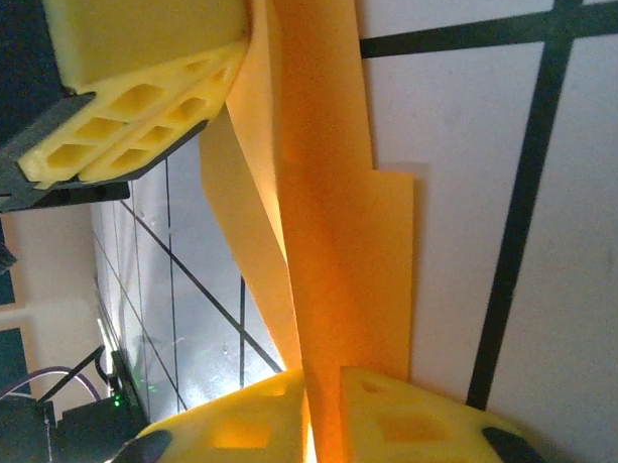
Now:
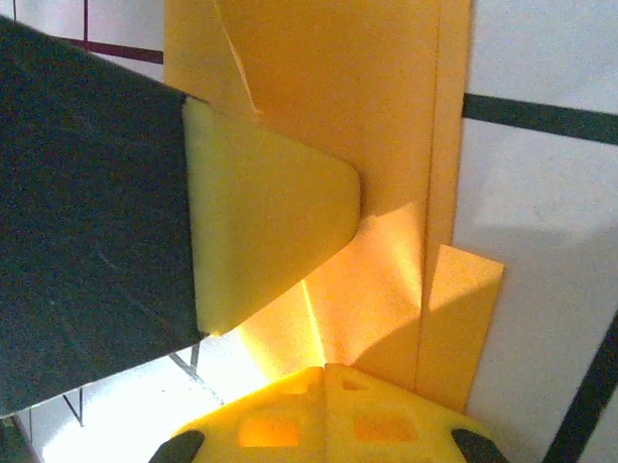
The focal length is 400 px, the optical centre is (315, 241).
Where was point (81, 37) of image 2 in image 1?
hidden
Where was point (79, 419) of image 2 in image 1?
[176, 390]
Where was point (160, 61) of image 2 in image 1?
hidden
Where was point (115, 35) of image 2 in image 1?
hidden
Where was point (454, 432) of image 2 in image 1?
on the gripper
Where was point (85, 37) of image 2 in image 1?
hidden
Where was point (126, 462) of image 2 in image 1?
hidden
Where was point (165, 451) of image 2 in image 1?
on the gripper
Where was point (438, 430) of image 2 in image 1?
on the gripper
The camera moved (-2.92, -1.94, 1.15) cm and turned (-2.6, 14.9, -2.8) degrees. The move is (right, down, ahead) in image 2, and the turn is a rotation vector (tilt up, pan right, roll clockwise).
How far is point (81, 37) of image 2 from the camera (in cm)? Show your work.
Match in image 1: hidden, so can't triangulate
Depth by eye ≈ 16.7 cm
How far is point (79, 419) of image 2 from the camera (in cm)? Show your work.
Match in image 1: (176, 390)
Lens distortion: small
Corrected for the turn = (176, 390) rotated by (2.6, -14.9, 2.8) degrees = (40, 378)
Disparity in y = 378 - 419 = -41 px
Pixels from centre = 378 - 241 = 137 px
Depth = (focal length · move down - pixels from centre · move ahead) / disparity = (400 · (-1.94) - 137 · 1.15) / (-41) = (-776 - 157.55) / (-41) = -933.55 / (-41) = 22.8 cm
